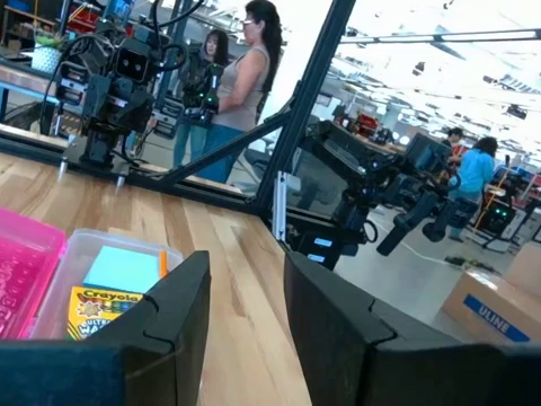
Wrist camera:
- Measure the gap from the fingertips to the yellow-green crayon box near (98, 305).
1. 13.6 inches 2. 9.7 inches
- 2. 9.7 inches
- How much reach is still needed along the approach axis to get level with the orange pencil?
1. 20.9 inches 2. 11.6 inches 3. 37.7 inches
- 2. 11.6 inches
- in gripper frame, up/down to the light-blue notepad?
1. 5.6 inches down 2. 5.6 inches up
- 1. 5.6 inches down
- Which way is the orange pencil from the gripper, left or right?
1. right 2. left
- 2. left
